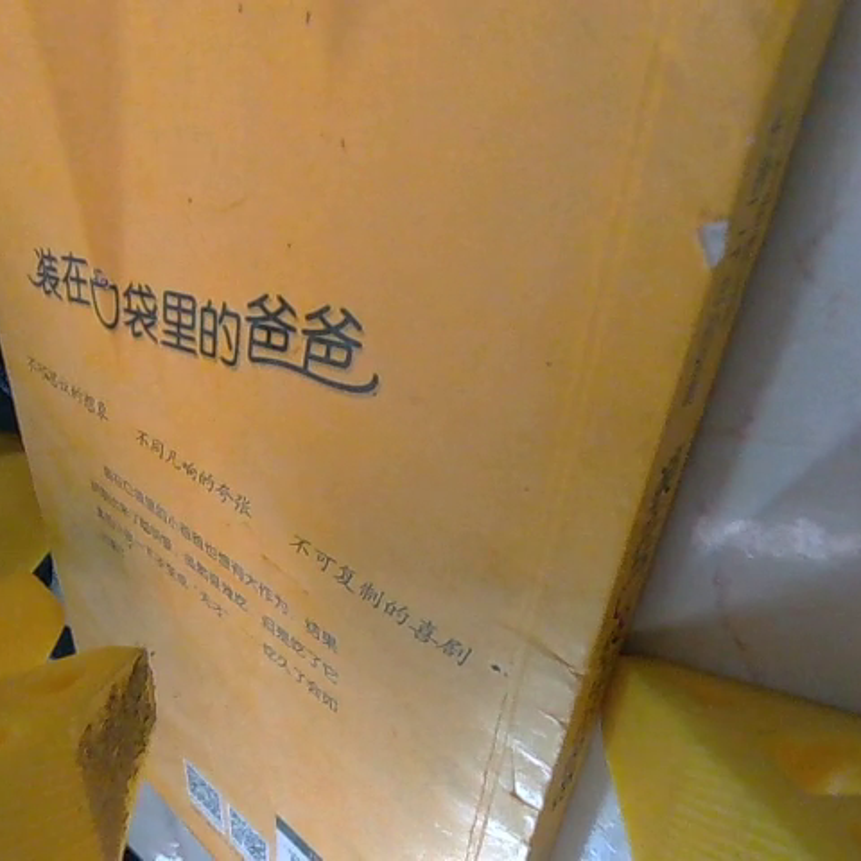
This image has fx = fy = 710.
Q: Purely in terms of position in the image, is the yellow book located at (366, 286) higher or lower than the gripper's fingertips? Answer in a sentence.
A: The yellow book located at (366, 286) is higher in the image.
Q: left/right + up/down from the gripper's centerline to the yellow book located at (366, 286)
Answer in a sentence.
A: Go 0.2 centimetres left and 5.3 centimetres up.
